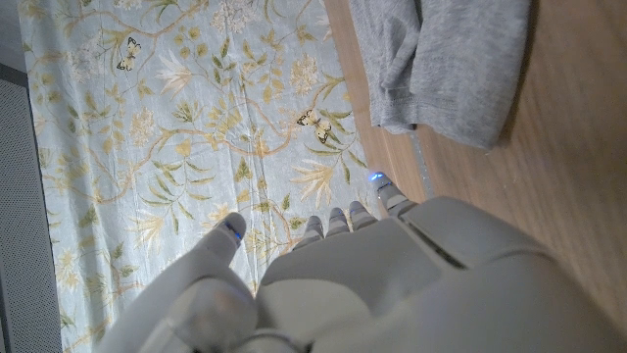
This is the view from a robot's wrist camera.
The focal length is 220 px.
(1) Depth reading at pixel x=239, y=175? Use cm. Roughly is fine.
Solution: about 53 cm
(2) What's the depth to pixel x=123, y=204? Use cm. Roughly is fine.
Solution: about 55 cm
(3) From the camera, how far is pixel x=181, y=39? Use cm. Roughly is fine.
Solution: about 57 cm
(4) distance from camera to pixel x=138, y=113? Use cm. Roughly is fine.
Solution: about 56 cm
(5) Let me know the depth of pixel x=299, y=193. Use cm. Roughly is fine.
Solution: about 52 cm
